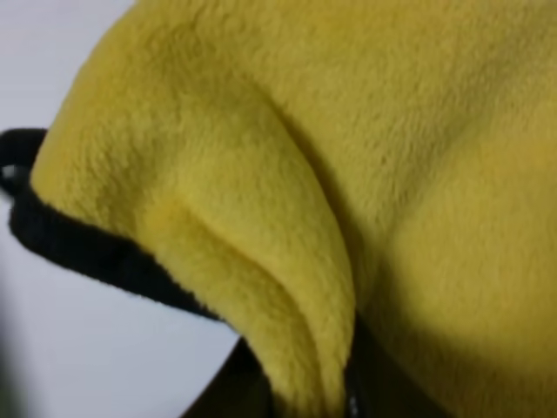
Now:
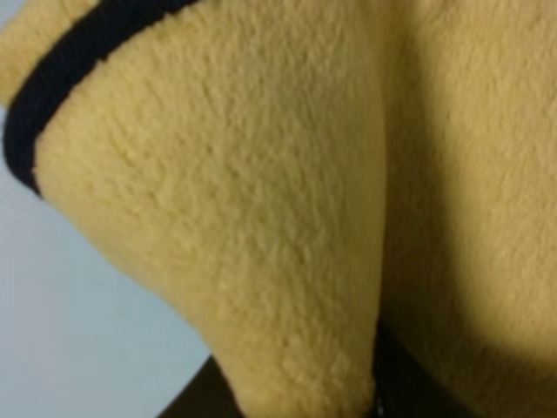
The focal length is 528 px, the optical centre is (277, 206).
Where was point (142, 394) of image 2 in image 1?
out of view
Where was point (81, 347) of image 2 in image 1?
out of view
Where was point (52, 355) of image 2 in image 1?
out of view
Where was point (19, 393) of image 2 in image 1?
out of view
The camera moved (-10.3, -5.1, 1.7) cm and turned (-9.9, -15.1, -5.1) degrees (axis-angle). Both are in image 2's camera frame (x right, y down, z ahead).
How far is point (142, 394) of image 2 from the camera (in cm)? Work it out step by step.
Same point in image 1: out of view, so can't triangulate
Depth by eye ≈ 22.0 cm
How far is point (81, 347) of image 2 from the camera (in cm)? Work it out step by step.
Same point in image 1: out of view, so can't triangulate
Depth by eye ≈ 22.8 cm
